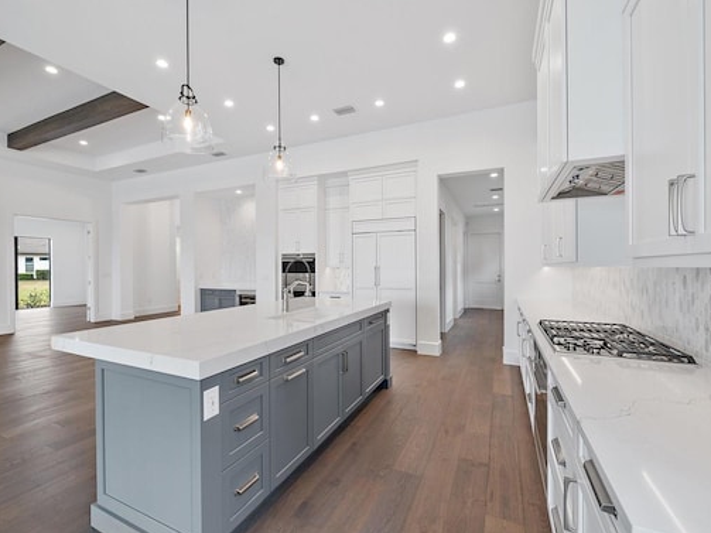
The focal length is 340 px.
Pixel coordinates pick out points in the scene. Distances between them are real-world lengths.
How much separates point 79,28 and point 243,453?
3828 millimetres

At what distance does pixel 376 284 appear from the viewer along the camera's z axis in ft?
17.3

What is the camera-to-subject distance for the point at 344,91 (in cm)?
411

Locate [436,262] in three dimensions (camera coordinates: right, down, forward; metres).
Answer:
(1.13, -0.05, 4.87)

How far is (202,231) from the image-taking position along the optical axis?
24.0ft

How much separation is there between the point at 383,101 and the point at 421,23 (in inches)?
54.4

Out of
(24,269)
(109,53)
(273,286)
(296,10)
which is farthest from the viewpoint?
(24,269)

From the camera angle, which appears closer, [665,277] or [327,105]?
[665,277]

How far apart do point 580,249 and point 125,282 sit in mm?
9062

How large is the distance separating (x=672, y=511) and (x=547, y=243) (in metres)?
3.06

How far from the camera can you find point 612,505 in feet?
2.27

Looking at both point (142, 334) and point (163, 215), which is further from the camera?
point (163, 215)

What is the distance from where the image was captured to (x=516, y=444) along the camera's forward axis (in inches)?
95.2

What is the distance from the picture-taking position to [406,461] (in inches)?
87.3

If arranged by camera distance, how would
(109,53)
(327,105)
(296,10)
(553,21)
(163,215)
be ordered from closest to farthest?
(553,21) < (296,10) < (109,53) < (327,105) < (163,215)

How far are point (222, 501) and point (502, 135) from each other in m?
4.77

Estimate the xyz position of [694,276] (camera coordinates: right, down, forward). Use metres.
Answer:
(1.44, 0.04, 1.49)

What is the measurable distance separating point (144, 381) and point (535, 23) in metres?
3.84

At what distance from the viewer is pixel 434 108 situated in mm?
4562

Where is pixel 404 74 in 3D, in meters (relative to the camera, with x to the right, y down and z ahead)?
(0.53, -2.06, 3.77)

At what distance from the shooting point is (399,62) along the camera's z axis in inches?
141

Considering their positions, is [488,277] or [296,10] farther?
[488,277]

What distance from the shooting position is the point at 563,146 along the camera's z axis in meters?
1.44
